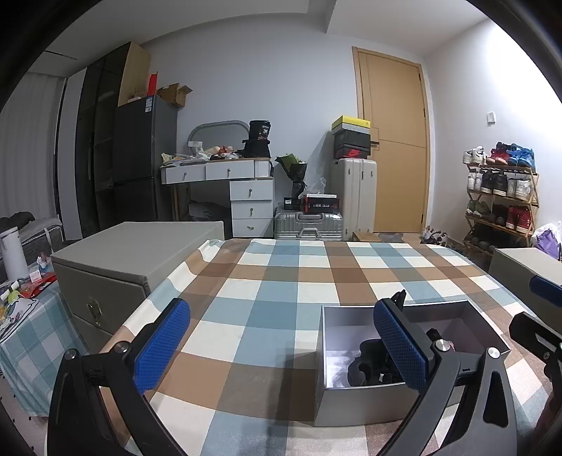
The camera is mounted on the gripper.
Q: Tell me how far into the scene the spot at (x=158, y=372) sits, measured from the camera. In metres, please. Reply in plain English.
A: Roughly 0.06 m.
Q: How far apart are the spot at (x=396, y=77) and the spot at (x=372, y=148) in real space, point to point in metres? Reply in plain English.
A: Approximately 0.98 m.
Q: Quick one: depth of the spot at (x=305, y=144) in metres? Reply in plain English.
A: 1.93 m or so.
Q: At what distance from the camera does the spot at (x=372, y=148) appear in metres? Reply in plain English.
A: Its depth is about 1.93 m.
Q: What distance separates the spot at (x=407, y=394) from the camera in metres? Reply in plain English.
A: Approximately 0.10 m.
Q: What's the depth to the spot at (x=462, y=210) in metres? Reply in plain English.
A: Depth: 1.53 m.
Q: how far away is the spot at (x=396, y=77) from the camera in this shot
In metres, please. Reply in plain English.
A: Around 1.64 m.
